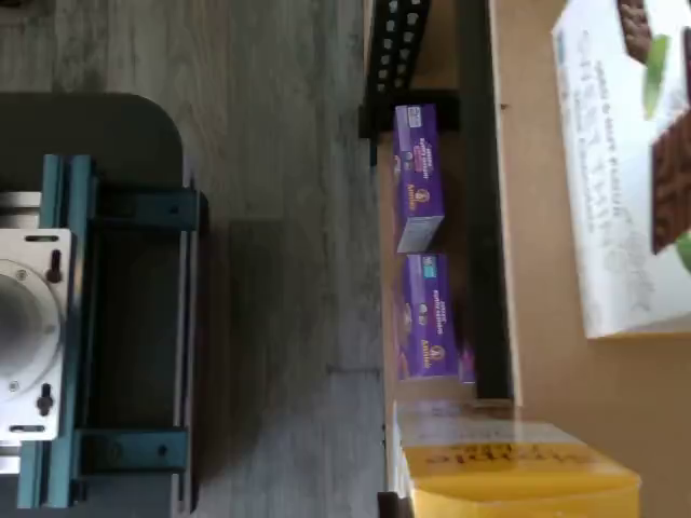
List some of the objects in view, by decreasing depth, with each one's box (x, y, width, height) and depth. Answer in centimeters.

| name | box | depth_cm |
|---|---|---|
| purple box | [393, 105, 51, 148] | 75.8 |
| purple box | [395, 255, 65, 125] | 71.8 |
| white box | [552, 0, 139, 338] | 22.5 |

